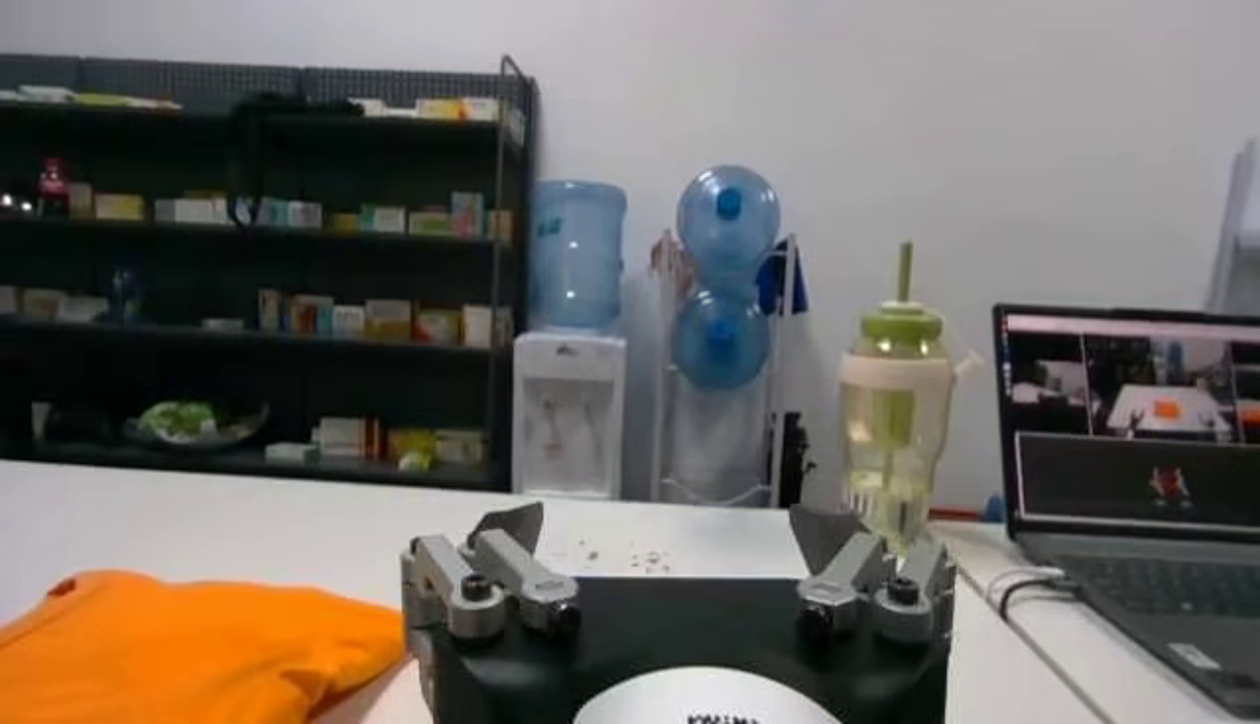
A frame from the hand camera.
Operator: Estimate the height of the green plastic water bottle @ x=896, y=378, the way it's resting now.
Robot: About 0.227 m.
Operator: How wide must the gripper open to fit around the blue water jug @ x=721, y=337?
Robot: About 0.242 m.
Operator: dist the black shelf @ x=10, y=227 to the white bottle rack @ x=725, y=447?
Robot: About 2.426 m.
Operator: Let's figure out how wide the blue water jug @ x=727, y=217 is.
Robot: About 0.240 m.
